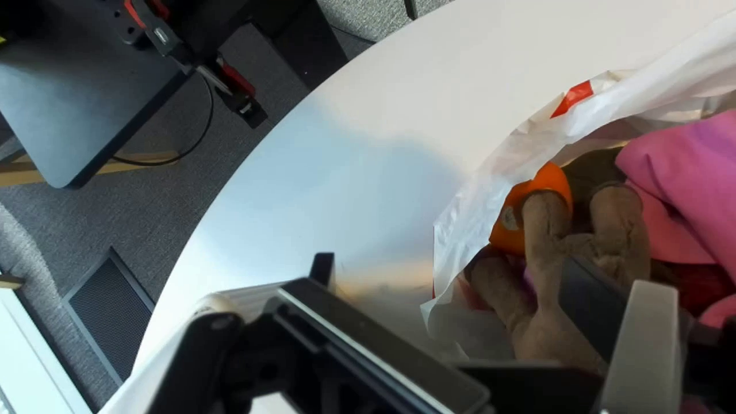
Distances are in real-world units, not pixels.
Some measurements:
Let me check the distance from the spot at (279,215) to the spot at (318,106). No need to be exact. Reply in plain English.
roughly 11 centimeters

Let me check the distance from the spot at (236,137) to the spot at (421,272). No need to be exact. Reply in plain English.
roughly 106 centimeters

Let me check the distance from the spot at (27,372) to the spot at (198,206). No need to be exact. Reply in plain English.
roughly 73 centimeters

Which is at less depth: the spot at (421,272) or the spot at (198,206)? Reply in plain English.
The spot at (421,272) sits closer.

